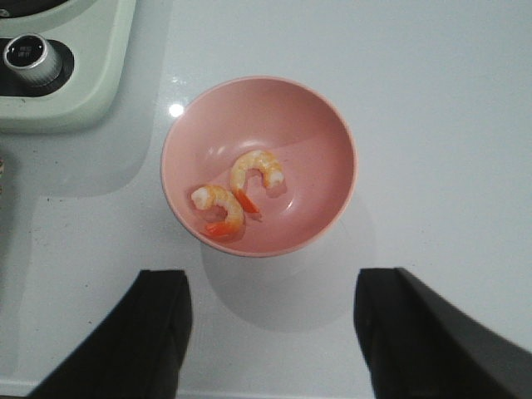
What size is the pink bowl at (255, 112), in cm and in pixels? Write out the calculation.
Real size ≈ 13.6 cm
Edges: (191, 233), (325, 99)
Apparent size = √((325 − 191)² + (233 − 99)²) = 190 px
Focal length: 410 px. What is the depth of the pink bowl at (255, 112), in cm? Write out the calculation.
Depth = focal length × real size / apparent size = 410 × 13.6 / 190 = 29.3 cm
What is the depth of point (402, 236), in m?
0.326
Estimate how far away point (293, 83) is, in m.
0.303
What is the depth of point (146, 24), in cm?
40.0
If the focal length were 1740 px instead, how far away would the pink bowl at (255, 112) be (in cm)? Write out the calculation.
Depth = focal length × real size / apparent size = 1740 × 13.6 / 190 = 124.5 cm
